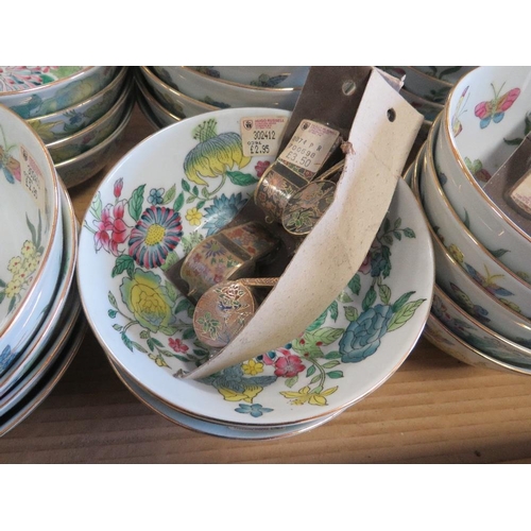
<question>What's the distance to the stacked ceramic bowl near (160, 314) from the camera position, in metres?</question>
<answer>0.324 m</answer>
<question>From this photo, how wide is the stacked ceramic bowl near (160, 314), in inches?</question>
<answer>5.6 in</answer>
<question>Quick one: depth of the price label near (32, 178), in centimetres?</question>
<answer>30.3 cm</answer>
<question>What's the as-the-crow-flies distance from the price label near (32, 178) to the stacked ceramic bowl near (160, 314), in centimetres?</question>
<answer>7.7 cm</answer>
